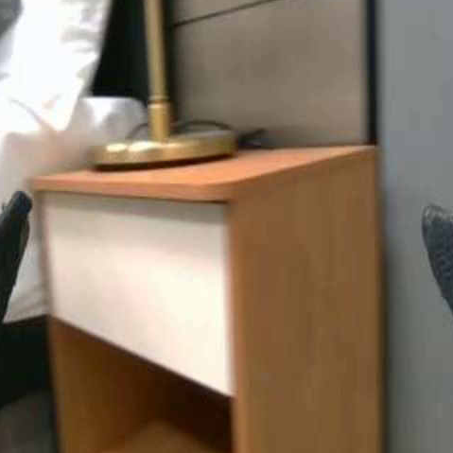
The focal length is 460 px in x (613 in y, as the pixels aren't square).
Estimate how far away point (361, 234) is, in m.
0.63
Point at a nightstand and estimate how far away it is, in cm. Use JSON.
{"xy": [232, 305], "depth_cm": 44.8}
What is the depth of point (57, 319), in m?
0.70
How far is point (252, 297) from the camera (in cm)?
45.0
